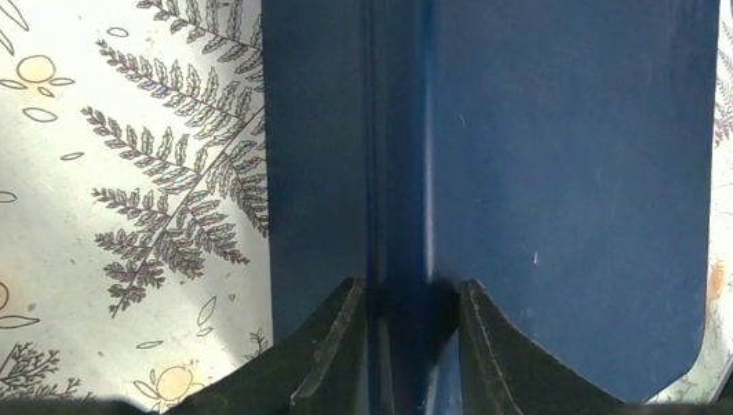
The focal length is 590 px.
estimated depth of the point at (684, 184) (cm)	22
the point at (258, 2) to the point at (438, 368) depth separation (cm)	4
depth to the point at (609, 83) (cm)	19
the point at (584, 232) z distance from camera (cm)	18
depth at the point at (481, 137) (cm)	15
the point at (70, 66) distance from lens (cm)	16
